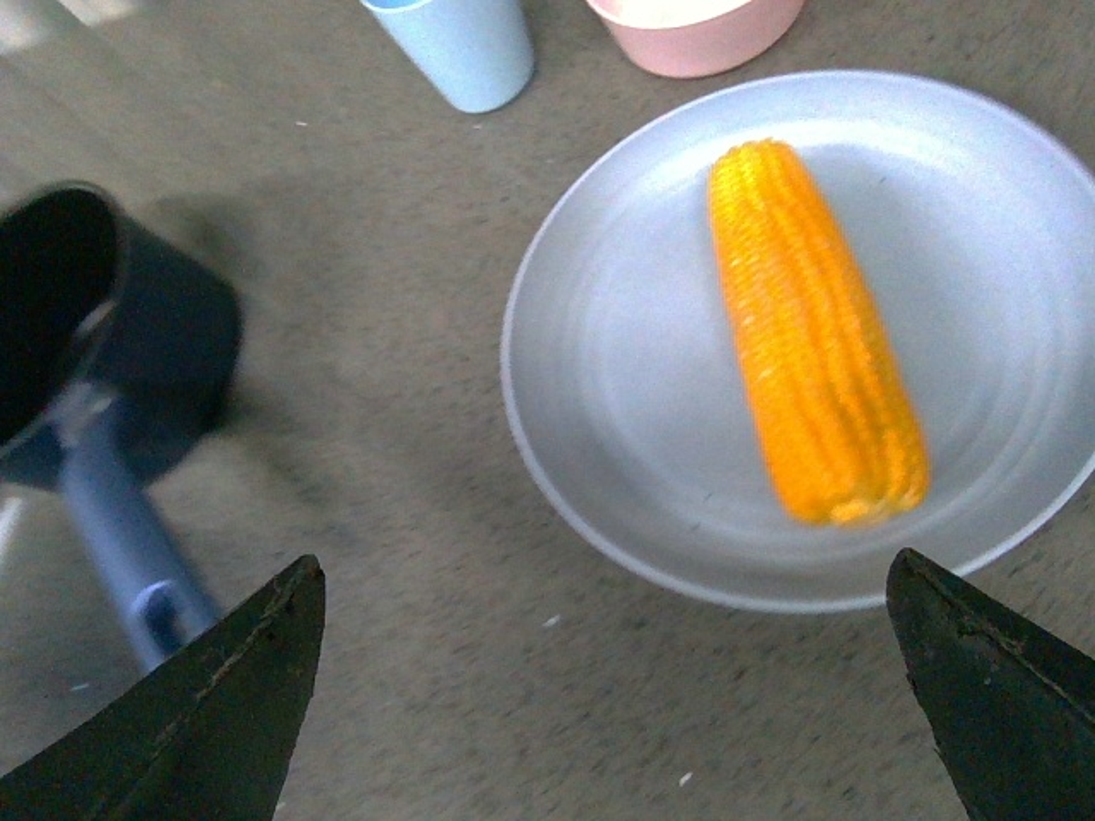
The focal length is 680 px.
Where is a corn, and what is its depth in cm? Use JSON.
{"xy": [842, 440], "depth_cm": 21.1}
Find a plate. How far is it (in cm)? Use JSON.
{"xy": [964, 206], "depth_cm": 26.0}
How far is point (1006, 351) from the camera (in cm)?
23.9
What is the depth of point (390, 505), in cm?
31.9
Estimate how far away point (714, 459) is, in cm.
26.6
